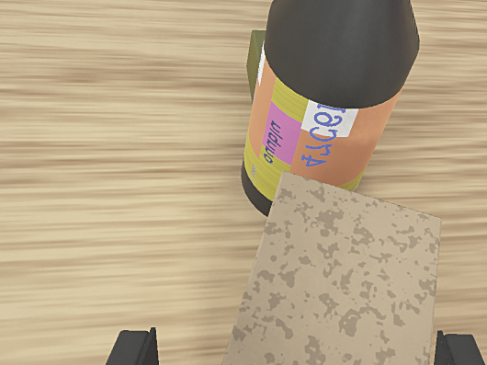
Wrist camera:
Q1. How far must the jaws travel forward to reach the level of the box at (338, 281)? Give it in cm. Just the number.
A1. 4.9

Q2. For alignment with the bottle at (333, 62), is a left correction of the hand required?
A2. Nope.

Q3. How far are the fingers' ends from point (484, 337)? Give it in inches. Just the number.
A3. 6.7

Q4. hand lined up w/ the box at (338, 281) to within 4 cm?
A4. Yep.

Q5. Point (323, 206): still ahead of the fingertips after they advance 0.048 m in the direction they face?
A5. Yep.

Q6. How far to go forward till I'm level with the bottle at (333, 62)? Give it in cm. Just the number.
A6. 9.7

